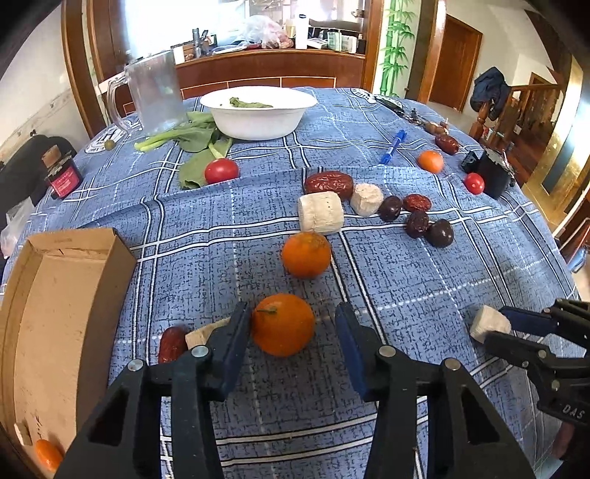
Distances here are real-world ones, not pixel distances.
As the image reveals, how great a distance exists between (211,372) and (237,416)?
0.196ft

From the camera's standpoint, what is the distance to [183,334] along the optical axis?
0.118 m

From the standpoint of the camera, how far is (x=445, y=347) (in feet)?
0.402

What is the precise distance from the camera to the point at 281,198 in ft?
0.668

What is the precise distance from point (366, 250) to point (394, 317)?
0.188ft

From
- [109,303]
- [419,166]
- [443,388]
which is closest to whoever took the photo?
[443,388]

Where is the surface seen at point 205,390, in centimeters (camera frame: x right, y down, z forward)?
(-3.1, 5.0, 6.4)

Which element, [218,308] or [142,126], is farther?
[142,126]

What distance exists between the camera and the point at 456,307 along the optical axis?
0.141 meters

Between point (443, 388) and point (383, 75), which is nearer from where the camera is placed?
point (443, 388)

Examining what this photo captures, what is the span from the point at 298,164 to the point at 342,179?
69 mm

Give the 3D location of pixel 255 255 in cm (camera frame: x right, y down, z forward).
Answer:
(-2.9, 0.5, 16.5)

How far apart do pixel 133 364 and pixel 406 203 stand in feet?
0.764

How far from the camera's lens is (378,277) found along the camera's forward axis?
159 millimetres

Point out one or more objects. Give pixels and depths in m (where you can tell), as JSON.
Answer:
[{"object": "pen", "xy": [393, 147], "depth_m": 0.263}, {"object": "pale chunk", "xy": [199, 334], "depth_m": 0.105}, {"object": "cardboard box", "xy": [74, 295]}, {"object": "small orange", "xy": [46, 455]}, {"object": "red date", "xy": [172, 343], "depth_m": 0.109}, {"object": "white bowl", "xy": [258, 111], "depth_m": 0.210}]

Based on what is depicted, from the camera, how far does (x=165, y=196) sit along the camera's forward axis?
0.601 feet

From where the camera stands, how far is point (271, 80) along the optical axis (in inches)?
25.85

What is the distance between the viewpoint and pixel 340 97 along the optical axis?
0.378m
